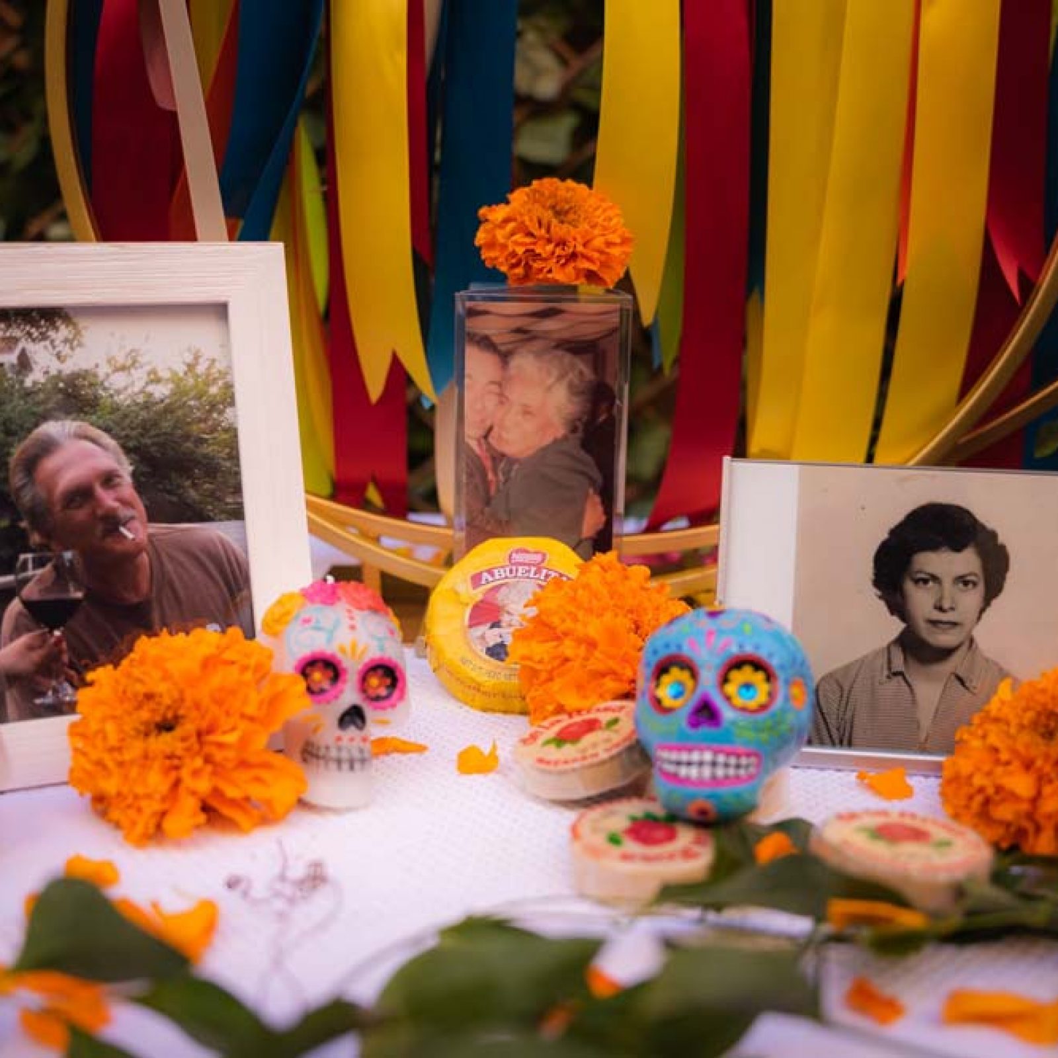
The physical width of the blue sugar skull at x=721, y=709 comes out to 6.1 centimetres.
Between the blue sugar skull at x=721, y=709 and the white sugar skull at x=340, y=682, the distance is 14.5 centimetres.
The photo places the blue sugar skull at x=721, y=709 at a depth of 70.3 centimetres.
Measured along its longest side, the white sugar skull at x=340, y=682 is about 8.5 centimetres.
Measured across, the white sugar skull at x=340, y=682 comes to 4.9 centimetres.
